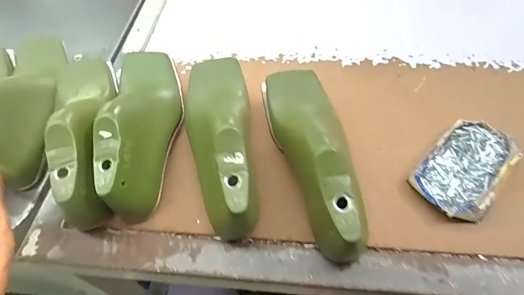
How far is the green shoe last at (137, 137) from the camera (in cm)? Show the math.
Edge pixels: (162, 52), (116, 214)
Physical size ≈ 20.2 cm
Apparent size = √((162 − 116)² + (214 − 52)²) = 168 px
Focal length ≈ 350 px
Depth = focal length × physical size / apparent size = 350 × 20.2 / 168 = 42.1 cm
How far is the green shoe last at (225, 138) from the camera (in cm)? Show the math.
Edge pixels: (212, 59), (227, 240)
Physical size ≈ 20.7 cm
Apparent size = √((227 − 212)² + (240 − 59)²) = 182 px
Depth = focal length × physical size / apparent size = 350 × 20.7 / 182 = 39.8 cm
